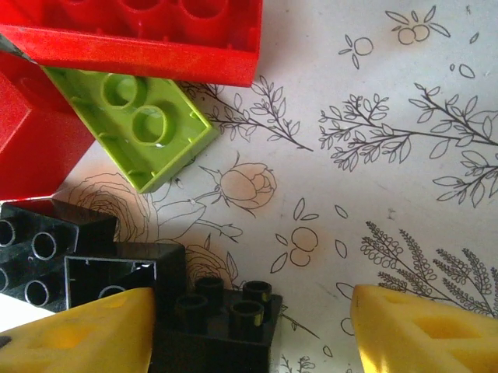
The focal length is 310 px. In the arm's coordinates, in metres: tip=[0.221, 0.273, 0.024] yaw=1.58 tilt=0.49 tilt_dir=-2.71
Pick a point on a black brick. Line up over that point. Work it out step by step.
Black brick: at (226, 318)
Going straight down, the gripper lands at: (255, 301)
Error right in the picture ≈ -0.008 m
Error up in the picture ≈ -0.003 m
Picture right, in the arm's axes = (cos(yaw), sin(yaw)) = (cos(1.58), sin(1.58)) = (-0.009, 1.000)
Picture up, in the arm's axes = (-sin(yaw), cos(yaw)) = (-1.000, -0.009)
Move = error right * picture right + error up * picture up = -0.008 * (-0.009, 1.000) + (-0.003) * (-1.000, -0.009) = (0.003, -0.008) m
New position = tip + move = (0.221, 0.273) + (0.003, -0.008) = (0.224, 0.265) m
Distance to move = sqrt(0.003^2 + (-0.008)^2) = 0.009 m
Lined up before moving (within 0.02 m)? 0.009 < 0.02, so yes
